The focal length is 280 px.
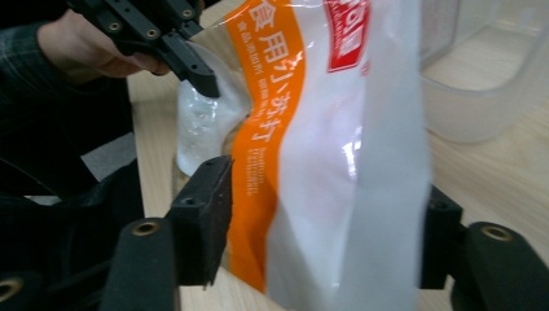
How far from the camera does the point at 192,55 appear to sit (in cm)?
17.0

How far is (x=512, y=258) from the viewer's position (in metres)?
0.053

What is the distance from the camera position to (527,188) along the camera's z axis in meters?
0.152

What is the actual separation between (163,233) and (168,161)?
0.217 m

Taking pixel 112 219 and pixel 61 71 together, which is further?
pixel 112 219

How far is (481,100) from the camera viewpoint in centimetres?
14.0

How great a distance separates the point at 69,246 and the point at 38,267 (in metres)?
0.027

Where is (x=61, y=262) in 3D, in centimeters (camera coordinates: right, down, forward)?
(-20.5, 10.3, 27.0)

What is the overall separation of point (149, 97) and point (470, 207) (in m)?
0.364

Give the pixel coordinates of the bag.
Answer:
(324, 161)

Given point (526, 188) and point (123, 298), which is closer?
point (123, 298)

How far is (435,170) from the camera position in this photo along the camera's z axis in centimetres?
17.6

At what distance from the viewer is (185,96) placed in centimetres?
18.7

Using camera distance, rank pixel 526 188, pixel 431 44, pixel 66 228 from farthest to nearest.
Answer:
pixel 66 228 → pixel 431 44 → pixel 526 188

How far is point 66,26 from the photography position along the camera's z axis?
22.0 centimetres

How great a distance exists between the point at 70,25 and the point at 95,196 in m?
0.201

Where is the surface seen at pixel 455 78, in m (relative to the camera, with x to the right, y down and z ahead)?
(0.141, -0.060, 0.218)

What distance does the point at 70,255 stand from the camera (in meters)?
0.273
